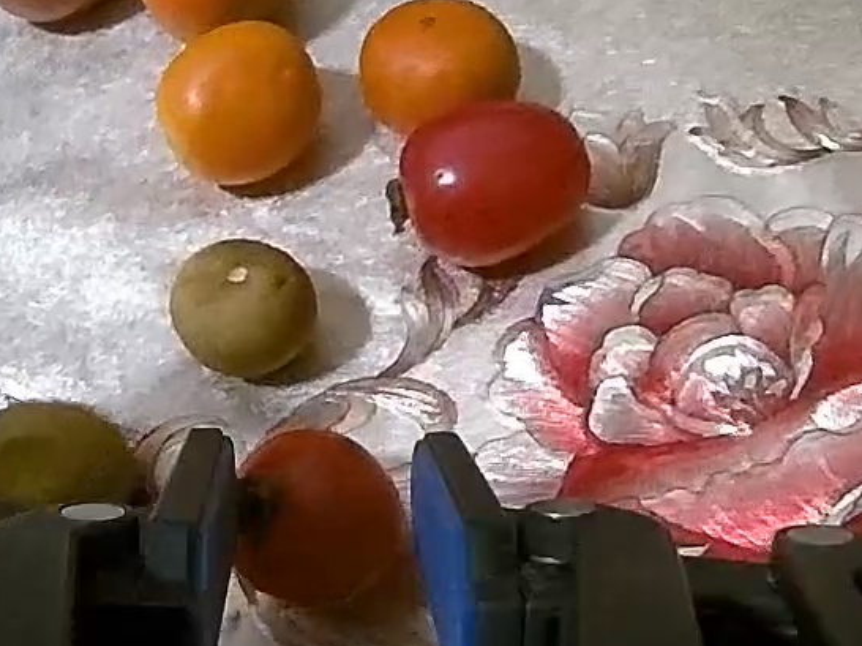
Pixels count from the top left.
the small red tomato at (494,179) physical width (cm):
3.3
